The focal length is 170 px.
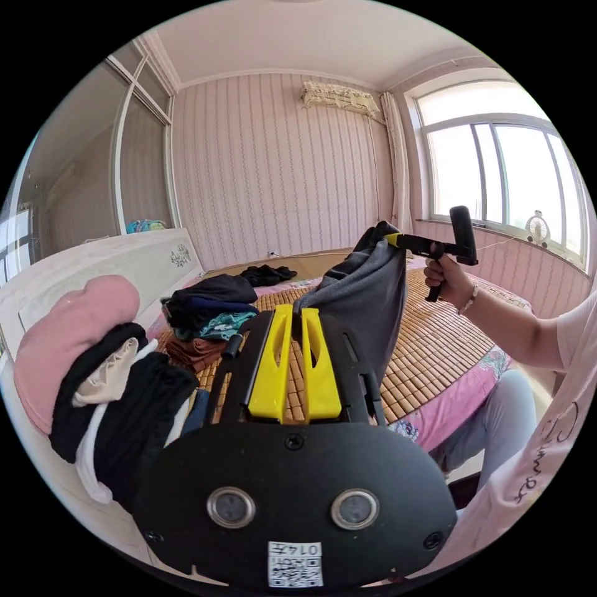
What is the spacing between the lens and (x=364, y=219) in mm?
2017

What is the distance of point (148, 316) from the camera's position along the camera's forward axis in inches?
30.23

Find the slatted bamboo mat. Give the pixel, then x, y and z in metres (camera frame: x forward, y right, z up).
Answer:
(429, 348), at (0.462, 0.407, -0.144)

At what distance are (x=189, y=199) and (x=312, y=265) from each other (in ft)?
4.93

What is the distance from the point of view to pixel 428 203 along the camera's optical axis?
166.7 cm

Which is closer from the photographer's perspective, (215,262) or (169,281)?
(169,281)

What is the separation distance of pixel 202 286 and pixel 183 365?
28.8cm

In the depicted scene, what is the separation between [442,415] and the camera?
27.3 centimetres

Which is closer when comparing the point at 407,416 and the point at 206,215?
the point at 407,416

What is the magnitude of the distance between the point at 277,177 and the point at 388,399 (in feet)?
6.74

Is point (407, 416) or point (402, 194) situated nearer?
point (407, 416)

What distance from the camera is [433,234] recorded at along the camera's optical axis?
64.59 inches

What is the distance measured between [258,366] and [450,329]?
2.403 feet

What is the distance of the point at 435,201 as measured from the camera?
1590 millimetres

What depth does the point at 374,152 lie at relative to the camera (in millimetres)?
1629

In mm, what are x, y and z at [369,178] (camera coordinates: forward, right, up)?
(1782, 857, 1579)

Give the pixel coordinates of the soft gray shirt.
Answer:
[367, 299]

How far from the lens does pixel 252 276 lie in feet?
3.74

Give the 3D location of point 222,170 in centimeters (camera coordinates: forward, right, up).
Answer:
(140.0, -82.9, 138.8)
